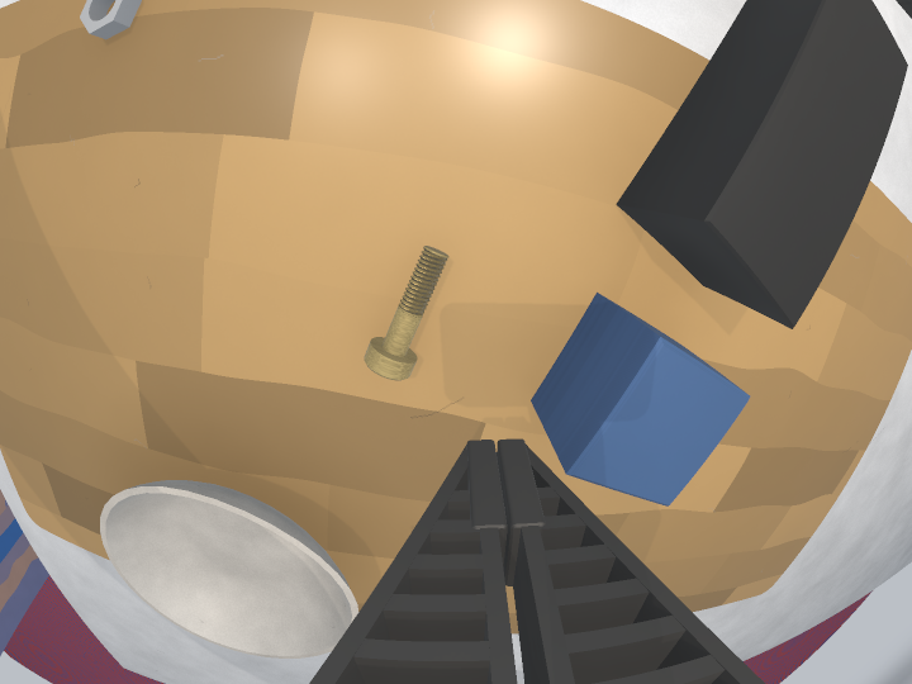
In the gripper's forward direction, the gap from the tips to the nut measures 0.9 inches.
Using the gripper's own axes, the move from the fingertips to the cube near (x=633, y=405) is 1.4 inches right, 0.7 inches up and 0.0 inches forward.
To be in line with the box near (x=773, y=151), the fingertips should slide 2.5 inches right.
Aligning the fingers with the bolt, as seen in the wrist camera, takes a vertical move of 1.2 inches up.
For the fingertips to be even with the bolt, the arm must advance 1.1 inches.
